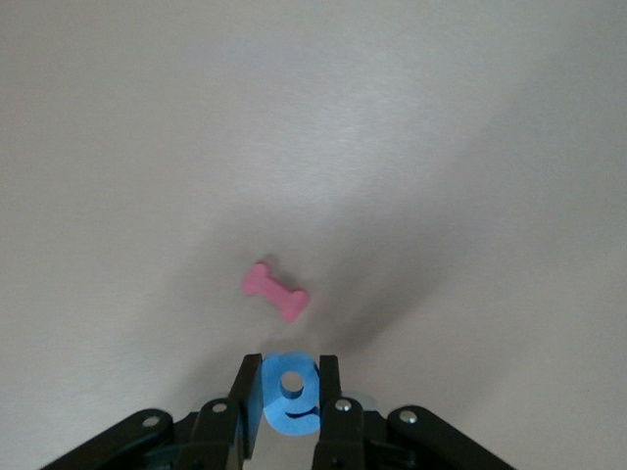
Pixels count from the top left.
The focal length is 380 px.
(1) How distant is the spot at [287, 285] from the blue letter at pixel [291, 393]?
Solution: 2.0 inches.
(2) closer one? the blue letter at pixel [291, 393] / the spot at [69, 179]
Solution: The blue letter at pixel [291, 393].
(3) i need the depth for the spot at [287, 285]
Solution: 7.4 inches.
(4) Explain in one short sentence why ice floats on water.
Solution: Ice floats because it is less dense than liquid water.
(5) How much is the distance from the spot at [598, 453] to the spot at [413, 136]?
Solution: 7.3 inches.
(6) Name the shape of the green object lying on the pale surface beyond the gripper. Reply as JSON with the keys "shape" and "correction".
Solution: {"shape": "bone", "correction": "The object is pink, not green."}
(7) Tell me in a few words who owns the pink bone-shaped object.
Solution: Can't tell from the photo.
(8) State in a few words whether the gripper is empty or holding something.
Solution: Holding something blue.
